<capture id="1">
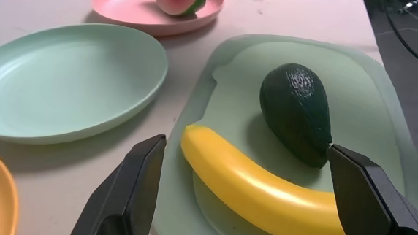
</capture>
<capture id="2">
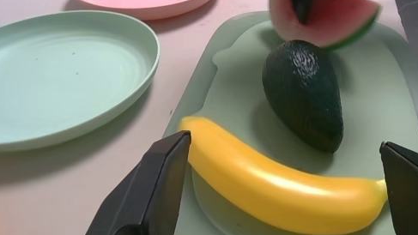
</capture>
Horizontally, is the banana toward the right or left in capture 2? Right
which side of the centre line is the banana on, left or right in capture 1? Right
